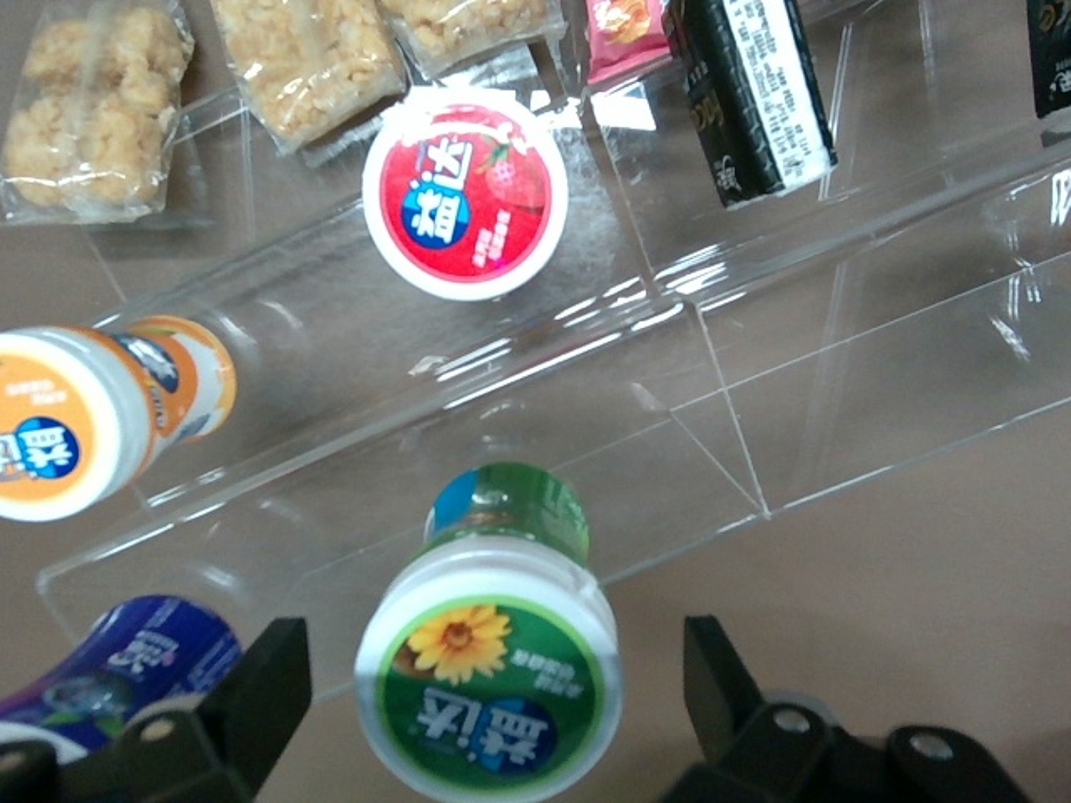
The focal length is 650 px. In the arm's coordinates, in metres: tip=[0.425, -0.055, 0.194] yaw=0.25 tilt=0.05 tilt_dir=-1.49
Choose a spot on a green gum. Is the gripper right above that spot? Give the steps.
Green gum: at (491, 695)
Where the gripper would land: (502, 624)
Offset right in the image ≈ 0.000 m
Offset up in the image ≈ 0.000 m
Image right, in the arm's axes = (cos(yaw), sin(yaw)) = (cos(0.25), sin(0.25)) = (0.969, 0.247)
Image up, in the arm's axes = (-sin(yaw), cos(yaw)) = (-0.247, 0.969)
Move = offset right × image right + offset up × image up = 0.000 × (0.969, 0.247) + 0.000 × (-0.247, 0.969) = (0.000, 0.000) m
New position = tip + move = (0.425, -0.055) + (0.000, 0.000) = (0.425, -0.055) m
Length of the move = √(0.000² + 0.000²) = 0.000 m
Lined up (within 0.02 m)? 0.000 < 0.02, so yes
